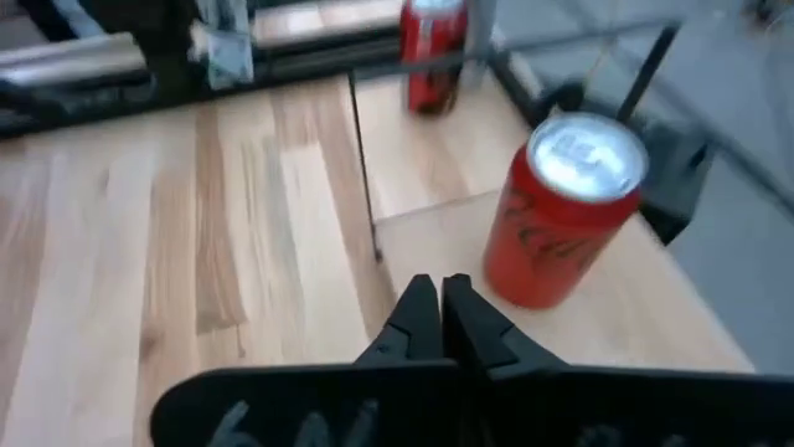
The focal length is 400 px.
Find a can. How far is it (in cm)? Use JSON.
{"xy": [568, 200], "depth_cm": 19.1}
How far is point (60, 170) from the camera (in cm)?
42.2
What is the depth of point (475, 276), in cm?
29.8
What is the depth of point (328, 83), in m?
0.497
